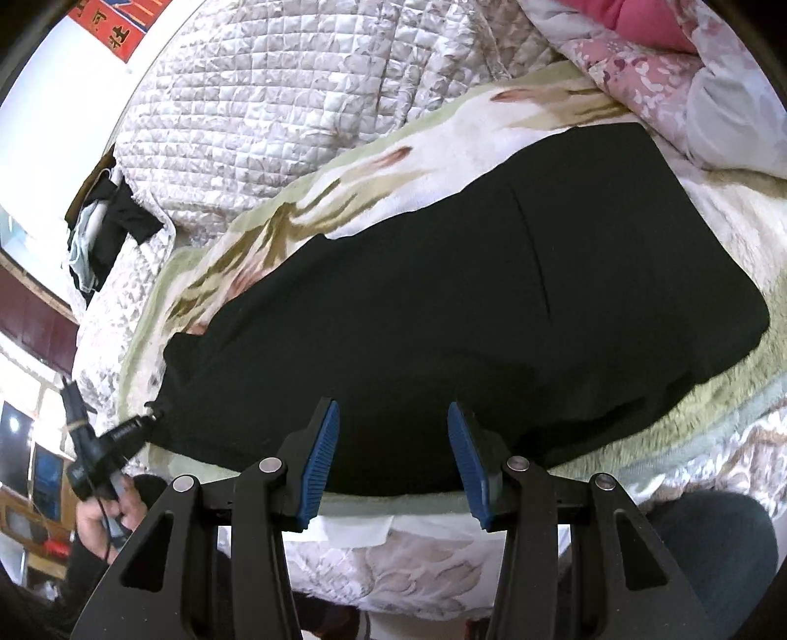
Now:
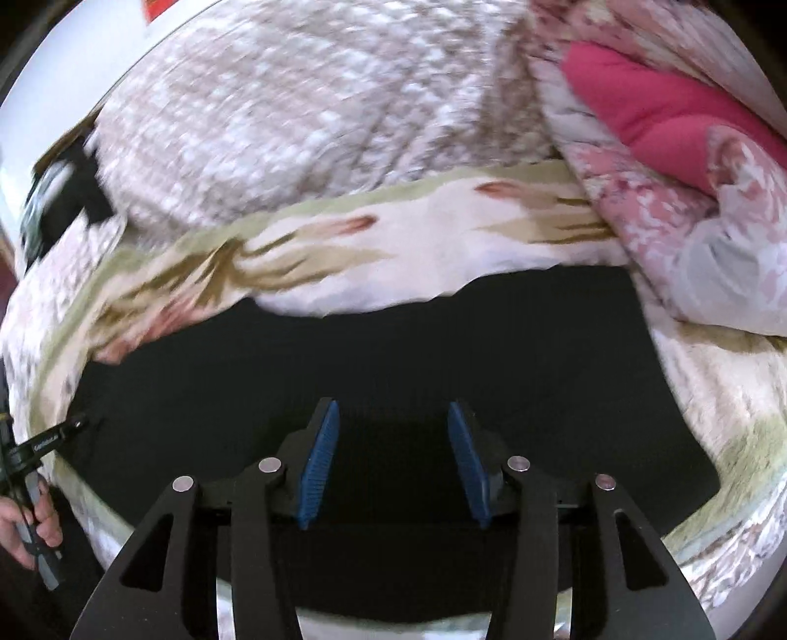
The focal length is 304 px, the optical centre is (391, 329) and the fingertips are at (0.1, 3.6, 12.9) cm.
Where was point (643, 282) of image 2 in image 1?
[664, 143]
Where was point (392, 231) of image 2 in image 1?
[427, 152]
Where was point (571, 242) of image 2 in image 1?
[589, 122]
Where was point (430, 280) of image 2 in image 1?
[471, 176]
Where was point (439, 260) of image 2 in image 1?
[475, 162]
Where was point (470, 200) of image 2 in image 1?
[489, 109]
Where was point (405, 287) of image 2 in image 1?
[449, 187]
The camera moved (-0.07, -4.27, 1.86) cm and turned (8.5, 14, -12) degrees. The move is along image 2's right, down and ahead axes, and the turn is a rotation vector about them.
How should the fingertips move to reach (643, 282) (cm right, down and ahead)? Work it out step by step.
In image 1: (664, 143)
Lens distortion: too large to triangulate
Estimated depth ≈ 18.0 cm
Right of the camera ≈ 20.4 cm
Down from the camera ≈ -3.8 cm
From the fingertips = (right, down, depth) - fingertips = (20.4, -3.8, 18.0) - (0.1, 3.6, 12.9) = (20.3, -7.4, 5.1) cm
Would closing now pinch that exact spot? no
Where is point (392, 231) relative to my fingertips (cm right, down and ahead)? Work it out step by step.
In image 1: (427, 152)
Lens distortion: too large to triangulate
Estimated depth ≈ 30.2 cm
Right of the camera ≈ 0.1 cm
Down from the camera ≈ -10.1 cm
From the fingertips = (right, down, depth) - fingertips = (0.1, -10.1, 30.2) - (0.1, 3.6, 12.9) = (0.0, -13.7, 17.3) cm
Would closing now pinch that exact spot? no
